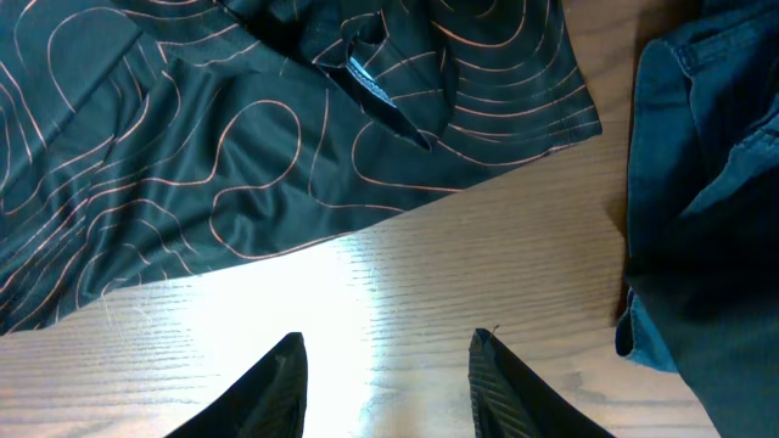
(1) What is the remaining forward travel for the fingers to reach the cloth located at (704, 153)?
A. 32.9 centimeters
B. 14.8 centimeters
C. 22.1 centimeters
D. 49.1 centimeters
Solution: B. 14.8 centimeters
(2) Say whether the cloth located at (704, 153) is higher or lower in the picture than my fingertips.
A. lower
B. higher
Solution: B. higher
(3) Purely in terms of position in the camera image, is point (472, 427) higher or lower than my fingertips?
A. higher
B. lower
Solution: B. lower
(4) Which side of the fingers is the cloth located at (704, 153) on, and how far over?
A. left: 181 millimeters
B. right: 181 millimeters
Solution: B. right: 181 millimeters
